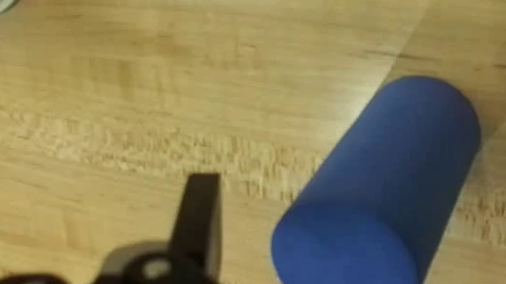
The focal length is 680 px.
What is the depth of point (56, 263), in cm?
34.0
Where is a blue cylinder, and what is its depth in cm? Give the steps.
Location: (355, 239)
Edge pixels: (317, 171), (444, 226)
Apparent size = sqrt((444 - 317)^2 + (226 - 171)^2) = 138 px
Real size ≈ 3.4 cm
Distance = focal length * real size / apparent size = 680 * 3.4 / 138 = 16.8 cm
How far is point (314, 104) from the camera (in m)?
0.236
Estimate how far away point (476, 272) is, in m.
0.235
